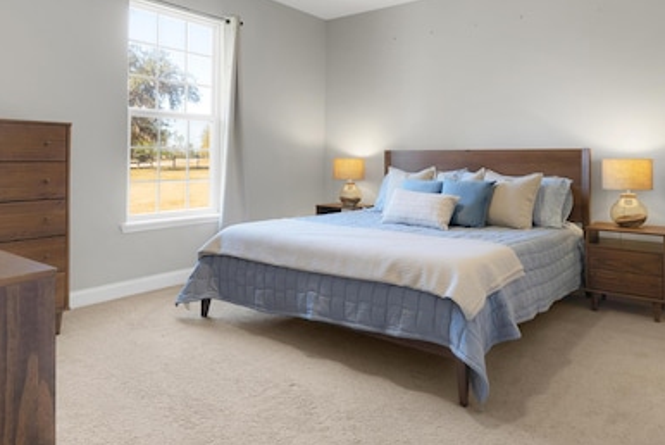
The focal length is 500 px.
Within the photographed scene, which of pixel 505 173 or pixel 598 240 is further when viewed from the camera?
pixel 505 173

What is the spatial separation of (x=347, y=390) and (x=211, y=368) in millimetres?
769

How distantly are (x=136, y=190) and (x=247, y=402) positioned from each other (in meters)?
2.53

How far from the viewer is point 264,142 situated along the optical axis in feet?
16.9

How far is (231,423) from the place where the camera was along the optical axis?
219 cm

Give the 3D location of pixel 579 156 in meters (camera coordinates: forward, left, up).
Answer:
(3.85, -2.04, 0.55)

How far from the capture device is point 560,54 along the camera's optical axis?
3.96 metres

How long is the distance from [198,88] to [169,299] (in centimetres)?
190

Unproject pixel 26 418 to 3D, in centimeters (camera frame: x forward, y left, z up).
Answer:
(79, 44, -28)

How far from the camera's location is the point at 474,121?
4558 mm

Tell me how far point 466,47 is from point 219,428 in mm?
3886

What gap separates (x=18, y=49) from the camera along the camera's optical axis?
11.5 ft

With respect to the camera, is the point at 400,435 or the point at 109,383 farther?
the point at 109,383

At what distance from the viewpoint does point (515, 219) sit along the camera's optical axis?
3.57 metres

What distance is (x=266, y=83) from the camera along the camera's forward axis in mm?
5083

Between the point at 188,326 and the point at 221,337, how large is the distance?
1.05ft

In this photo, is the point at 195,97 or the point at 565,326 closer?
the point at 565,326

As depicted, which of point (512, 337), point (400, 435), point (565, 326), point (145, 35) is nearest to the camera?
point (400, 435)

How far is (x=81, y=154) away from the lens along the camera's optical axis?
388cm

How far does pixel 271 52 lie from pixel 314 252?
119 inches

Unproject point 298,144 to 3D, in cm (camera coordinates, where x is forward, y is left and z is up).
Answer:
(553, 35, 89)

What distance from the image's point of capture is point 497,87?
437 centimetres

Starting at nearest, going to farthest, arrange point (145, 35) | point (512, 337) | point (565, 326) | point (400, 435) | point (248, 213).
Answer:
point (400, 435) → point (512, 337) → point (565, 326) → point (145, 35) → point (248, 213)
